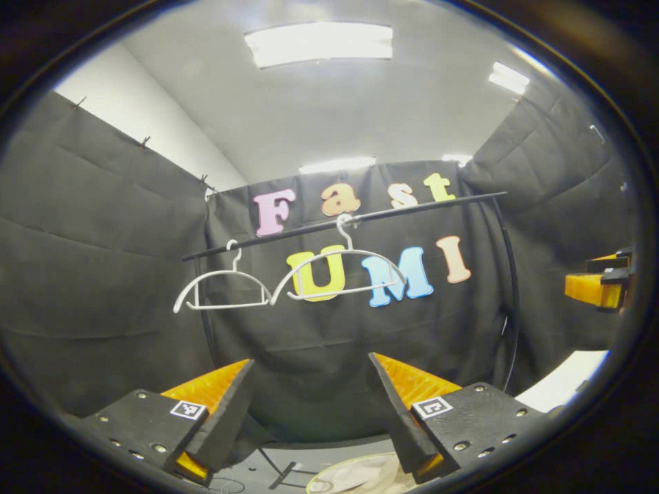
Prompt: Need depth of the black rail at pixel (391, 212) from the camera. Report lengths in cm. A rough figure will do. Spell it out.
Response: Fifty-four centimetres.

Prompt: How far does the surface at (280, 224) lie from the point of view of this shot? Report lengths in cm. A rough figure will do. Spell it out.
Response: One hundred thirty-four centimetres.

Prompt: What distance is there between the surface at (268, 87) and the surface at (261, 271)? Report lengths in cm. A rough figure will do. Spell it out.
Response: One hundred ninety-four centimetres.

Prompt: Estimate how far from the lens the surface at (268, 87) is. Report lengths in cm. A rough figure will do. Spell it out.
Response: One hundred fifty-two centimetres.

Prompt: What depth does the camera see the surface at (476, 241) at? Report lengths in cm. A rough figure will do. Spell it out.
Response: One hundred one centimetres.

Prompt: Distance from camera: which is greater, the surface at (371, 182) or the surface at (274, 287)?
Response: The surface at (371, 182).

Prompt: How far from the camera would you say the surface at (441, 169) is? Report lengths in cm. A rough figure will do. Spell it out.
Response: One hundred twenty-six centimetres.

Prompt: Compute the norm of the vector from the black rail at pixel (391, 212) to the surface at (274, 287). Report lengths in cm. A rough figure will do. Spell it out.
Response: Eighty-six centimetres.

